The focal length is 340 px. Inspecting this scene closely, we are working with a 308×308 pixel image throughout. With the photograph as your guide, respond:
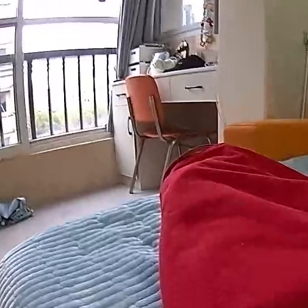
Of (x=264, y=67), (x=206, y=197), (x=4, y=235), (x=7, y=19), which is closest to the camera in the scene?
(x=206, y=197)

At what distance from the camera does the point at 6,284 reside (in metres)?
0.454

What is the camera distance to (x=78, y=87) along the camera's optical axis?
2558 millimetres

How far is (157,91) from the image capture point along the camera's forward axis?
192.5 centimetres

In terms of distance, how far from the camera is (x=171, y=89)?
6.125 feet

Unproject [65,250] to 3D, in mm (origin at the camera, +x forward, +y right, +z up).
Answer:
(523, -149, -148)

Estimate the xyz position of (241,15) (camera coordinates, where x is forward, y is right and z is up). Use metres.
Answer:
(1.329, 0.336, 0.611)

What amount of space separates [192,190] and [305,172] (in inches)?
27.33

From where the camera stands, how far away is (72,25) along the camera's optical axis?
240.7 cm

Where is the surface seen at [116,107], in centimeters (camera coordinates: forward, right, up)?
(248.1, -28.4, 35.1)

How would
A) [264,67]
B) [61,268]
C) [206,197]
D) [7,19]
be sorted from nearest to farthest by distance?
[206,197], [61,268], [264,67], [7,19]

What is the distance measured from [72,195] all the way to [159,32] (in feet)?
4.734

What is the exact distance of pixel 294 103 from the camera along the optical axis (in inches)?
55.58

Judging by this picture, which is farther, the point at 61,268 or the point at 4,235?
the point at 4,235

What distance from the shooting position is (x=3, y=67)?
2182 millimetres

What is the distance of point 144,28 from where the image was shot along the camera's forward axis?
259.9 centimetres

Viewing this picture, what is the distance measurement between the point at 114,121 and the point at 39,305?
87.14 inches

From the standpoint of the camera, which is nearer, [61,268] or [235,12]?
[61,268]

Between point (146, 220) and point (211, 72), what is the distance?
1158 mm

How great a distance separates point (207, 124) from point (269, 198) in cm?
171.8

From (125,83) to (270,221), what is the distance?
7.106 feet

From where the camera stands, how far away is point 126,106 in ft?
7.690

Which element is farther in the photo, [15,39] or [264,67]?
[15,39]
